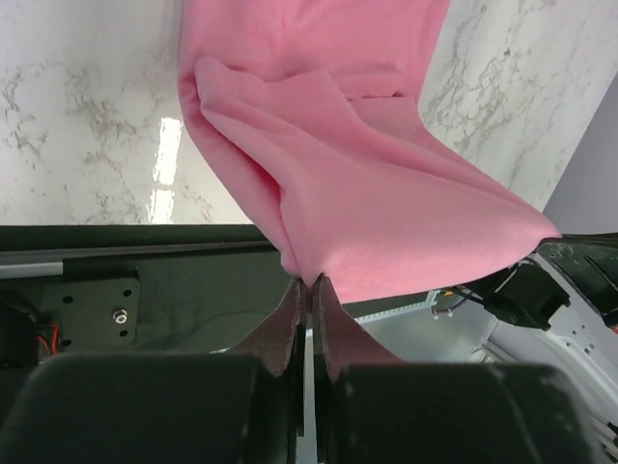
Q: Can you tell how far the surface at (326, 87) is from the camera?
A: 0.280 metres
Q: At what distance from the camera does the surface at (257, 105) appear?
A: 0.256 metres
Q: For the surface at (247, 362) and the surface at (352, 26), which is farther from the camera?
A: the surface at (352, 26)
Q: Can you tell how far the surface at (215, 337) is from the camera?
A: 0.386 metres
